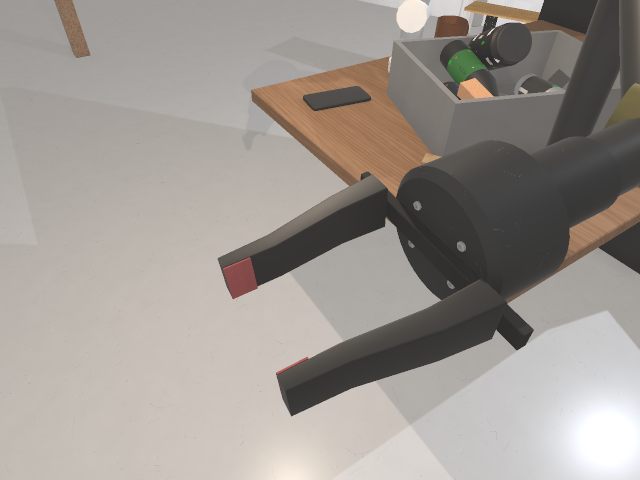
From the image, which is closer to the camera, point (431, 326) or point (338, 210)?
point (431, 326)

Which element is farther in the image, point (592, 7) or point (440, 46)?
point (592, 7)

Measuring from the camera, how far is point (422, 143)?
2.806ft

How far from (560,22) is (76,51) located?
105.65 inches

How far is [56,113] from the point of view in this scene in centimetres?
221.7

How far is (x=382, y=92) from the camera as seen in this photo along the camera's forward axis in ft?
3.35

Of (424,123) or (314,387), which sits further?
(424,123)

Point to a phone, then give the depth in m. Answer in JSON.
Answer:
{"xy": [336, 98], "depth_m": 0.975}

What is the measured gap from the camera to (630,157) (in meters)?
0.25

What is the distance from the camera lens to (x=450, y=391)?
45.19 inches

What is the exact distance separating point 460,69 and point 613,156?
0.70 meters

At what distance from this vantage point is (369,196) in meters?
0.24

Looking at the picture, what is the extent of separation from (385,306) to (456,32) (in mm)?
785

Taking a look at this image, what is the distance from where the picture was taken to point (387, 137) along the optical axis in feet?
2.85

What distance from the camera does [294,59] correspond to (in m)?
2.79

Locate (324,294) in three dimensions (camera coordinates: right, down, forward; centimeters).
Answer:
(1.4, 17.2, 138.1)

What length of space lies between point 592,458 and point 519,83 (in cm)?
87.6

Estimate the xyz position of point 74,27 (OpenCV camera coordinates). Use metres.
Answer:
(-1.483, -1.284, 2.648)
